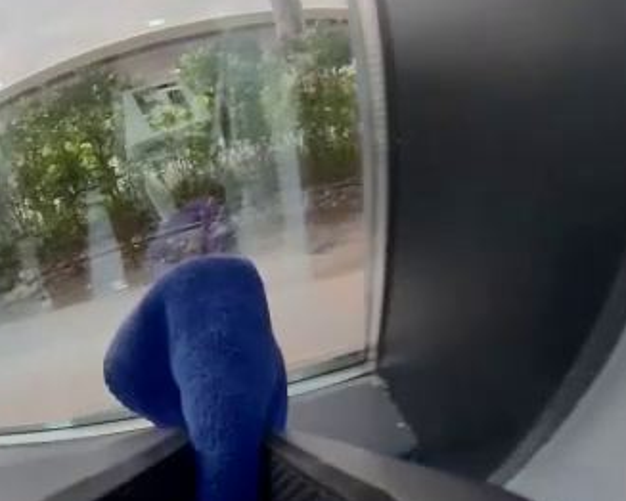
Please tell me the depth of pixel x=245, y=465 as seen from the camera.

Its depth is about 72 mm.

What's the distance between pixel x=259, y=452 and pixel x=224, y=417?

Straight line: 16 mm.

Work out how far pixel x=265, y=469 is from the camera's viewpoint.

That's 74 mm.

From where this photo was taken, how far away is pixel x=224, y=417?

Around 75 mm.

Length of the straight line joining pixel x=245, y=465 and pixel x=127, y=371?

Roughly 57 mm in a straight line.

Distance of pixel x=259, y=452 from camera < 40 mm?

no

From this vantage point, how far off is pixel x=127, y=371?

Roughly 88 mm.

